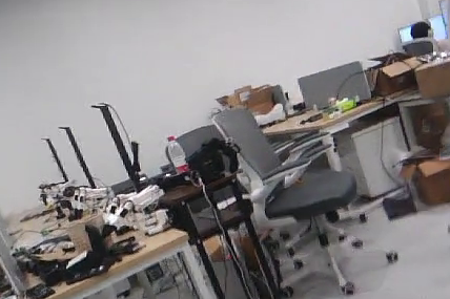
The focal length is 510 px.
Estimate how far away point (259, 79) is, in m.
5.217
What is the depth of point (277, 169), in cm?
280.2
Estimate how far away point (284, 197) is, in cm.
292.4
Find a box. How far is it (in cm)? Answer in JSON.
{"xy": [437, 78], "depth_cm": 324.1}
